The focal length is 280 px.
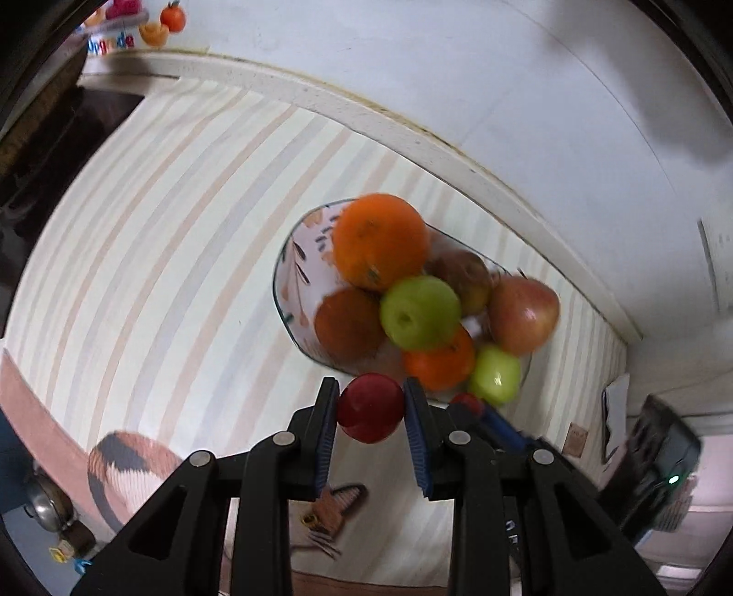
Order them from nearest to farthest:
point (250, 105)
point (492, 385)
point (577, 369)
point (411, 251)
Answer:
point (411, 251)
point (492, 385)
point (250, 105)
point (577, 369)

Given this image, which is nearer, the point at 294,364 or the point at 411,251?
the point at 411,251

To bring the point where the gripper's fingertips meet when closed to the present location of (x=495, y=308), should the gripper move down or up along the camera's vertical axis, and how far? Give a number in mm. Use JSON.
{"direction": "up", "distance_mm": 37}

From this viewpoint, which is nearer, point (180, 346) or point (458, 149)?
point (180, 346)

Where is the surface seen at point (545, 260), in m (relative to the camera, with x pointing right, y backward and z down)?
(0.261, -0.349, -0.074)

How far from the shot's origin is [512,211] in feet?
1.018

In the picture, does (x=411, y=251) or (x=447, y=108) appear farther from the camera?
(x=447, y=108)

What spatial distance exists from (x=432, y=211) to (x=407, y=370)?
185mm

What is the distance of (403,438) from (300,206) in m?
0.244

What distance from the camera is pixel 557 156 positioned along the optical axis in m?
0.215

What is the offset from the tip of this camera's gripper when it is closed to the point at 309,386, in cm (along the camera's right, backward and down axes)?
(-4.9, -9.9, 2.9)

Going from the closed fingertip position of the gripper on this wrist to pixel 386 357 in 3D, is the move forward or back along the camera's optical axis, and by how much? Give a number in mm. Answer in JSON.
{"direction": "forward", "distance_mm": 94}

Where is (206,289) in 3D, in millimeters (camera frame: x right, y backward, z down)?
(-142, -217, -19)

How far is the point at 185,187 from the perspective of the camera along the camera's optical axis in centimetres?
22.4

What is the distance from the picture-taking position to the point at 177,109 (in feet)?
0.756

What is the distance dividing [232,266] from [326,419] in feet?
0.626

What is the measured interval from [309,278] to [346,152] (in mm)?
163

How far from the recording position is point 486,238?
319mm

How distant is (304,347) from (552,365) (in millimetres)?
322

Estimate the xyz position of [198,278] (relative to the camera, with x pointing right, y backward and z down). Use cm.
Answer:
(-15.1, -21.6, -2.8)

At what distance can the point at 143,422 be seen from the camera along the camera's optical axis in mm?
176

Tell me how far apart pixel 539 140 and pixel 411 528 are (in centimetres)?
42.4

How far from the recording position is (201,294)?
0.215m

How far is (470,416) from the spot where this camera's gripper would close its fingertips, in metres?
0.075

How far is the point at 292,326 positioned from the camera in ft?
0.682

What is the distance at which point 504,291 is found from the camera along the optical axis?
0.197 m

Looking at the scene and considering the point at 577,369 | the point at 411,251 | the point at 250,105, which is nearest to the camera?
the point at 411,251
